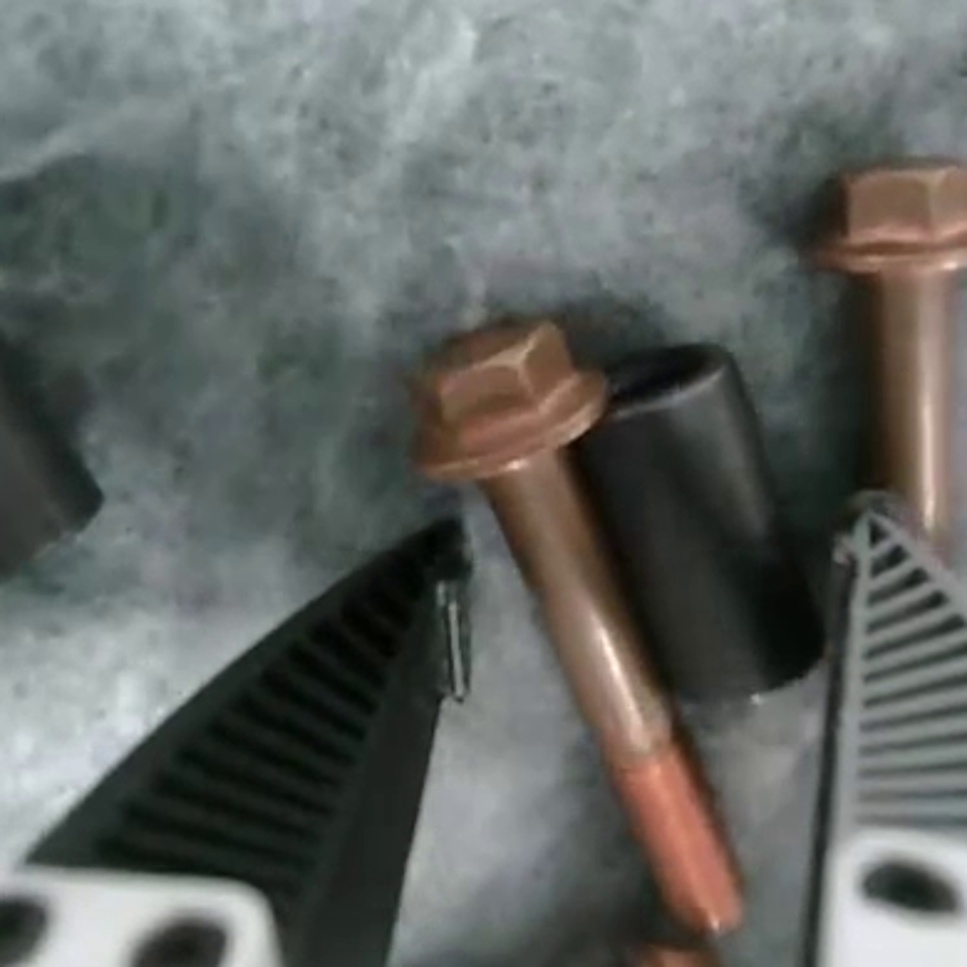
Looking at the loose sleeve, how wide is it? approx. 17 millimeters
Range to the bolt? approx. 117 millimeters
Compute the real length of the loose sleeve. approx. 39 millimeters
camera to the loose sleeve distance pls approx. 114 millimeters
